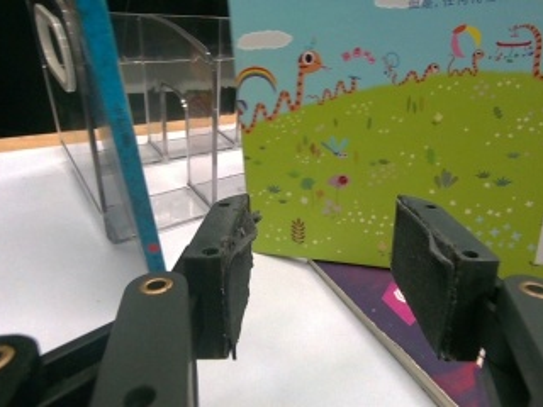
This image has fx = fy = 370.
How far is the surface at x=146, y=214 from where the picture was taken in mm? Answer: approx. 171 millimetres
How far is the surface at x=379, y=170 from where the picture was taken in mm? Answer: approx. 214 millimetres
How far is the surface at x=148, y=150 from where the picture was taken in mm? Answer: approx. 374 millimetres
